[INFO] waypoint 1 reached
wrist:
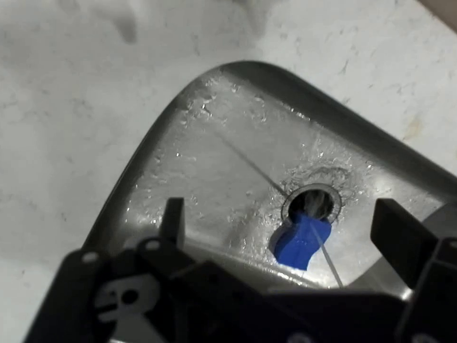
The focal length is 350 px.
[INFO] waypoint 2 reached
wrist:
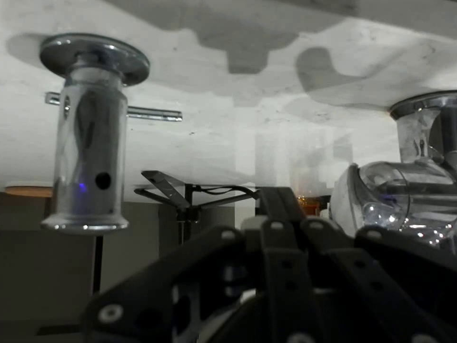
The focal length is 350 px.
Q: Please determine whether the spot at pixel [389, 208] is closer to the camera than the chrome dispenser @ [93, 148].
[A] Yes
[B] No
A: B
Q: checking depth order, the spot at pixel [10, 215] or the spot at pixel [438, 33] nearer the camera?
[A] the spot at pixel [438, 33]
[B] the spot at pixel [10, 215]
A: A
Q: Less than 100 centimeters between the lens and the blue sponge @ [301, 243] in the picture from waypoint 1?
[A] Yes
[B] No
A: A
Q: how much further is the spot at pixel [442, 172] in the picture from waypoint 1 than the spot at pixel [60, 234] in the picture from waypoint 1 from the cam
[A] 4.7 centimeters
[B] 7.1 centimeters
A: B
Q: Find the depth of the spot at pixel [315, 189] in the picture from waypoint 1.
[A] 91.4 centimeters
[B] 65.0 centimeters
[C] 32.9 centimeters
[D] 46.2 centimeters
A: B
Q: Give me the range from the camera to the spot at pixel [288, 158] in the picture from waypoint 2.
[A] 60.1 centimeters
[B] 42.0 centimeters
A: B
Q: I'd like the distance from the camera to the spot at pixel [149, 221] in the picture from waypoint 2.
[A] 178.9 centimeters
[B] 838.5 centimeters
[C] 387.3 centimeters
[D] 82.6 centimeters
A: C
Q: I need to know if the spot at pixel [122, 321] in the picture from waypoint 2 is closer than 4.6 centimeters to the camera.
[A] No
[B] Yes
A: A
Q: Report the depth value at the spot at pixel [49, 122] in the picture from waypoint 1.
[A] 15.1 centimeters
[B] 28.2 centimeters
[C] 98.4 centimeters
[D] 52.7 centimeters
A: B
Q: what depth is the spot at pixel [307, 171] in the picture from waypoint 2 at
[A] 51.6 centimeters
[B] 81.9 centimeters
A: A
